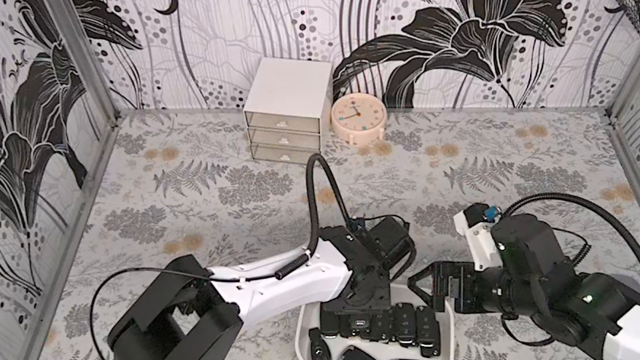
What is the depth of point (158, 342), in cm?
49.7
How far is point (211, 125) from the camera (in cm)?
121.0
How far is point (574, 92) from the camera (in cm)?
123.6
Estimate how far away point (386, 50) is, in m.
1.15
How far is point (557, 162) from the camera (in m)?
1.14
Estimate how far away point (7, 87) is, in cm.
89.1
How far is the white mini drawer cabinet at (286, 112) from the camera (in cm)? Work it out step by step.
Endpoints: (278, 164), (295, 59)
Real size ≈ 22.8 cm
Size in pixels = √((295 − 278)² + (164 − 59)²) = 106 px
Focal length ≈ 530 px
Distance = focal length × real size / size in pixels = 530 × 22.8 / 106 = 114.0 cm
